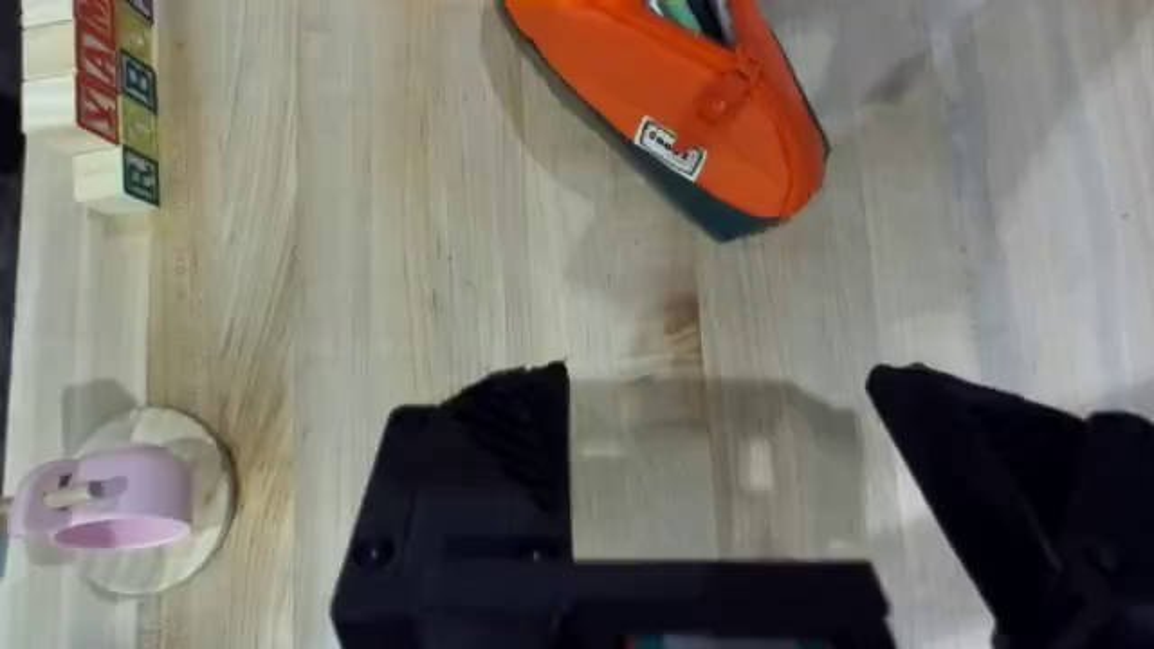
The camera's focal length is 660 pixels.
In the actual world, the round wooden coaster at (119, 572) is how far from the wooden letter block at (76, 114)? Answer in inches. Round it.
10
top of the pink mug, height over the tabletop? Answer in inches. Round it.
4
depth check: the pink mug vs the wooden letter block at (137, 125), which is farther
wooden letter block
